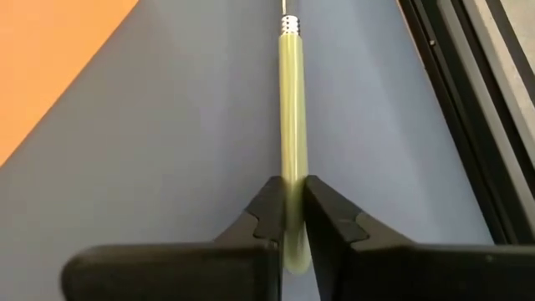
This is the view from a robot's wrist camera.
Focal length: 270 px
What vertical jog, in the tool frame, puts the fingertips in line with the pale green-handled utensil at (x=292, y=109)?
A) up 3 cm B) down 3 cm
=> A)
